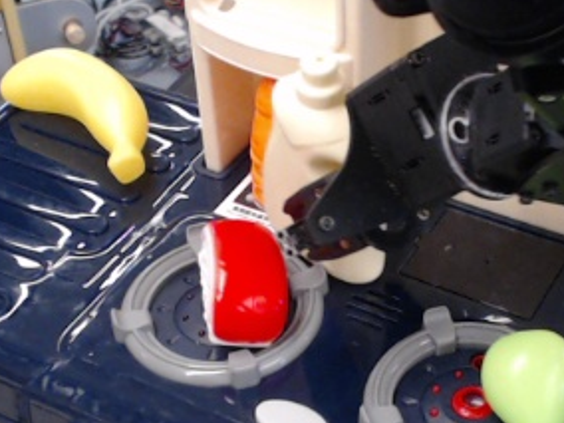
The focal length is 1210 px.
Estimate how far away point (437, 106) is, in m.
0.375
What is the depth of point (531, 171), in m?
0.353
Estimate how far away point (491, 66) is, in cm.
38.7
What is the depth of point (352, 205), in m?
0.405
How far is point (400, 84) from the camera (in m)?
0.384
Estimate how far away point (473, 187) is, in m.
0.377
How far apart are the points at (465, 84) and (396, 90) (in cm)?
2.3
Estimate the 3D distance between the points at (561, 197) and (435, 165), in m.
0.045
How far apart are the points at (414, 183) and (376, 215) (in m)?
0.017
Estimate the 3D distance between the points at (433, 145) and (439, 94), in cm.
1.8
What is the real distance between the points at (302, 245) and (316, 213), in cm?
2.0
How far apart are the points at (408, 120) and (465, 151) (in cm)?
2.6
